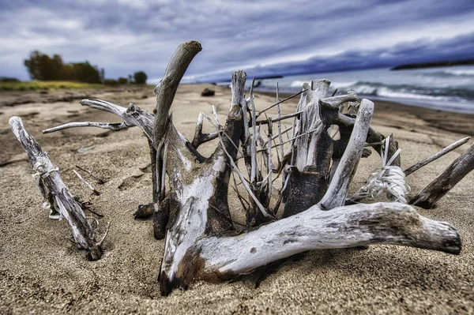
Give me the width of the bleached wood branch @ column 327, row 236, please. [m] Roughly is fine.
Something like 0.10 m.
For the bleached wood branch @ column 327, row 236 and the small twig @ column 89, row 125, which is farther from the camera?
That's the small twig.
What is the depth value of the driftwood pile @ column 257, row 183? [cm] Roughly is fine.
Maybe 85 cm.
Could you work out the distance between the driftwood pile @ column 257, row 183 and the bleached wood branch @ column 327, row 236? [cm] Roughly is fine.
Straight line: 26 cm.
